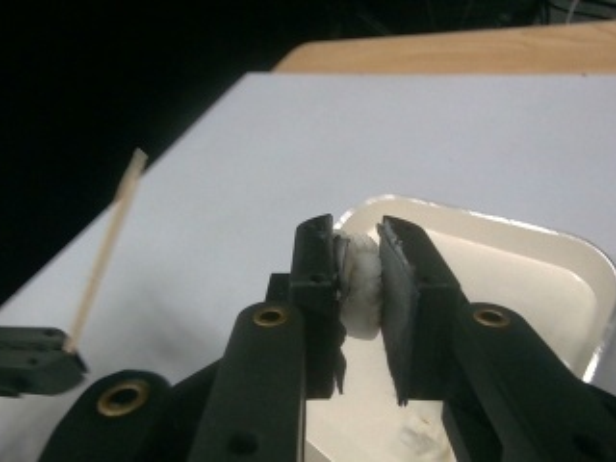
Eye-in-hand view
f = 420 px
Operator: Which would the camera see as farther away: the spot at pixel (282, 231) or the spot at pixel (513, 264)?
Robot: the spot at pixel (282, 231)
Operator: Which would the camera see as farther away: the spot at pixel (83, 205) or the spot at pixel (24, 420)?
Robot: the spot at pixel (83, 205)
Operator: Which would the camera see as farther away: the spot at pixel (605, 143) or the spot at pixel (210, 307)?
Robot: the spot at pixel (210, 307)
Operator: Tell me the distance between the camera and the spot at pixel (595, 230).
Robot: 203 millimeters
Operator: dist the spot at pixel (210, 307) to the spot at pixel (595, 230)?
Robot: 237 millimeters
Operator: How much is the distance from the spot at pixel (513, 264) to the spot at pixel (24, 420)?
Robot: 353 millimeters
